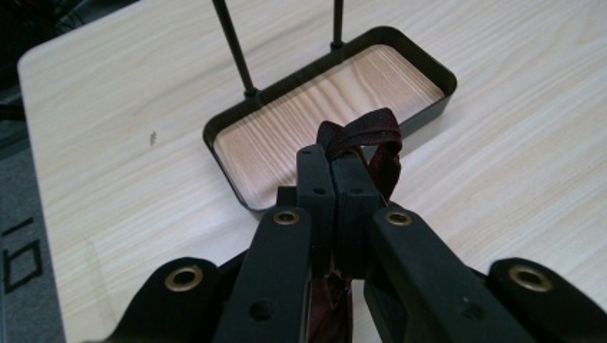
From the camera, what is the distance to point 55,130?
0.315 metres

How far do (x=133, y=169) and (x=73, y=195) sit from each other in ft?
0.188

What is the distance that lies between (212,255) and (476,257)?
0.634 ft

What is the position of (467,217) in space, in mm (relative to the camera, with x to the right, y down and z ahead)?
(123, 35, 232)

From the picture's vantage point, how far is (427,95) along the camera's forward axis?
10.70 inches

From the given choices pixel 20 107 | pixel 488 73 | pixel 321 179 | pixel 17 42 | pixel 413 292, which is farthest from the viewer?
pixel 17 42

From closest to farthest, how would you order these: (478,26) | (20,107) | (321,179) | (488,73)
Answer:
(321,179), (488,73), (478,26), (20,107)

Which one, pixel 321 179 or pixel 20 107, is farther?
pixel 20 107

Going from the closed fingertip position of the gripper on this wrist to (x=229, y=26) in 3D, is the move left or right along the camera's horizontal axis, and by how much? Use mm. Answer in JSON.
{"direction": "left", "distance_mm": 58}

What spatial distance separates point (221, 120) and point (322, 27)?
16.0cm

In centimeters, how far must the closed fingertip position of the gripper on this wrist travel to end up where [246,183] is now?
15.2

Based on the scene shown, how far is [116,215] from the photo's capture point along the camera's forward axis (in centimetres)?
26.4

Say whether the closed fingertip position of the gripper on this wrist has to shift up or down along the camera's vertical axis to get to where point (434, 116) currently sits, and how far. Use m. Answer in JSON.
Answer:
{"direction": "up", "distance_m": 0.049}

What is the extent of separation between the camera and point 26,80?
35.4 centimetres

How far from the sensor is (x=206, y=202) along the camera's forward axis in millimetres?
260

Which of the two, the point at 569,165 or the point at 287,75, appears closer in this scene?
the point at 569,165

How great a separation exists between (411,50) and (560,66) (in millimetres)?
138

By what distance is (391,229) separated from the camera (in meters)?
0.072

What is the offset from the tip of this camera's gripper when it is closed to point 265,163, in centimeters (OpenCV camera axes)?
(-4.2, -0.9, 14.8)

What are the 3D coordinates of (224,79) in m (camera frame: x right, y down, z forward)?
(-0.082, -0.096, 0.320)

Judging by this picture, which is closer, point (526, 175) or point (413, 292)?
point (413, 292)

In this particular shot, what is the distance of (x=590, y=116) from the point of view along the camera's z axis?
259mm

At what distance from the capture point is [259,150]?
265 millimetres

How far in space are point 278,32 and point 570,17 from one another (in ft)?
0.965

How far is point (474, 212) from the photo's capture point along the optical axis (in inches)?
9.18

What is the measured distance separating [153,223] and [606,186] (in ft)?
1.160

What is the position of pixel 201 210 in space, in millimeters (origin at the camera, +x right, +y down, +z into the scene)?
(-85, 32, 257)
